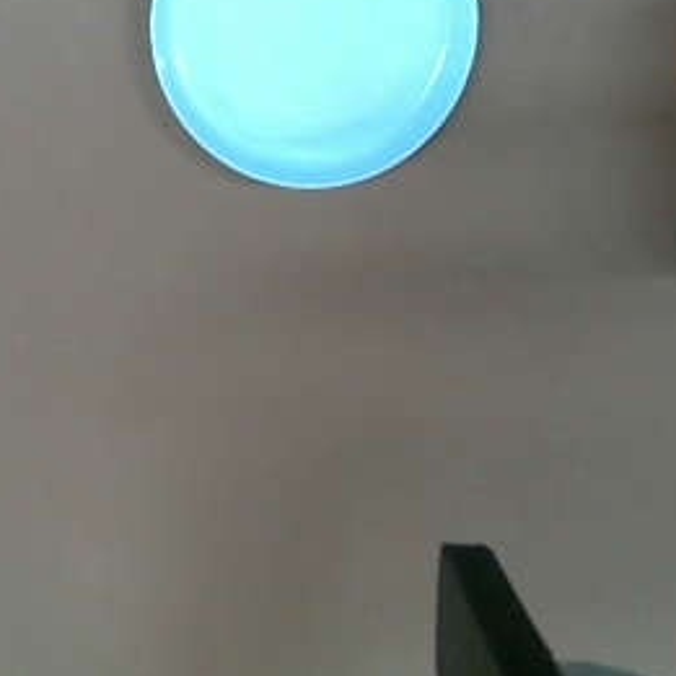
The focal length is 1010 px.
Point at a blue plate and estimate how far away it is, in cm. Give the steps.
Location: (314, 3)
Opposite edges: (151, 23), (477, 23)
Size in the image = 477 - 151 = 326 px
Physical size ~ 18.6 cm
Distance from the camera = focal length * physical size / size in the image = 1010 * 18.6 / 326 = 57.6 cm
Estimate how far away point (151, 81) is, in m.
0.60
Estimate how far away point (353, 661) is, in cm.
68.2
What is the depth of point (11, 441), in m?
0.65
